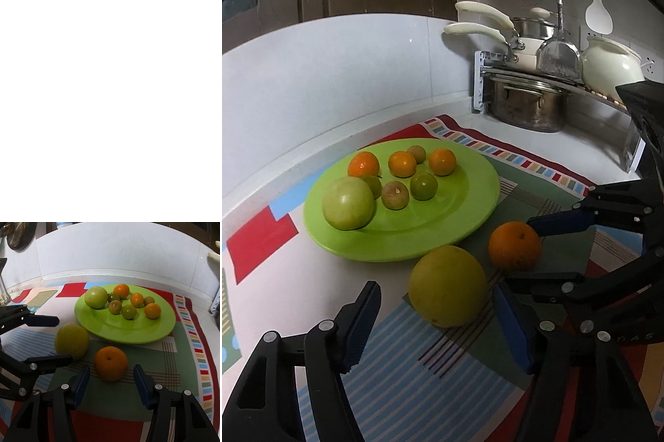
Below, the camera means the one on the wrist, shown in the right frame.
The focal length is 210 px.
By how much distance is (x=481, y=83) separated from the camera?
0.42 metres

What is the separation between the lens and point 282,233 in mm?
190

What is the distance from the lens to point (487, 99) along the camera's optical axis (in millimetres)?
462

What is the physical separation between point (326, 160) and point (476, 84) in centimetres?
37.2

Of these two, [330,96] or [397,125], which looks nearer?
[330,96]

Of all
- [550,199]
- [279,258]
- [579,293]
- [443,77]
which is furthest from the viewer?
[443,77]

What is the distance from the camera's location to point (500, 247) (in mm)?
144

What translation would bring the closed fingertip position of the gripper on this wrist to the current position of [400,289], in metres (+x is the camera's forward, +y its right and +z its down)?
(0.021, -0.027, 0.011)

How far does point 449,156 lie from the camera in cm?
23.7

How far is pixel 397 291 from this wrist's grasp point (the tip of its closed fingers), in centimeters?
3.8

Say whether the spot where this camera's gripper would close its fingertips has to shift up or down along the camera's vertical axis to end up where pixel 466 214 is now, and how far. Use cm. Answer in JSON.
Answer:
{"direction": "up", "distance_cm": 4.6}

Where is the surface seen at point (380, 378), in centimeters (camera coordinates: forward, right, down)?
(10.1, -3.9, 10.0)

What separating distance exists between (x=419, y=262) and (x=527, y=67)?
0.46 m

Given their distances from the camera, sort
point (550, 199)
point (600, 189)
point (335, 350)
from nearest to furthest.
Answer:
point (335, 350) < point (600, 189) < point (550, 199)

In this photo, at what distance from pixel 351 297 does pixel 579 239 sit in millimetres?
217

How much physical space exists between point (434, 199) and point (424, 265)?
0.11 meters

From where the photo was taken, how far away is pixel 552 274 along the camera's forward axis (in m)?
0.11

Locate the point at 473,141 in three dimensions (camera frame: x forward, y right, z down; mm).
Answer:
(339, 53, -136)

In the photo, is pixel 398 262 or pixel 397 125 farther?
pixel 397 125

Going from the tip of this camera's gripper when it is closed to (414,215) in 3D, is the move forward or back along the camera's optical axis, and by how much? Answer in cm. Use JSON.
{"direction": "forward", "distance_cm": 7.2}

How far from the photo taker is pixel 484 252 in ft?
0.57

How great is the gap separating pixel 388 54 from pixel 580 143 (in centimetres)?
43.6

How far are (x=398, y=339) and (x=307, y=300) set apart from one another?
86 mm

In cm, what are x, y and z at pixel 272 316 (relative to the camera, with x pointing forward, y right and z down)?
(12.1, -14.7, 8.2)

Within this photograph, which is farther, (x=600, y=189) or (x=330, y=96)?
(x=330, y=96)

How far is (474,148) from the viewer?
0.32m

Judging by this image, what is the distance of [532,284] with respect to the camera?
117 millimetres
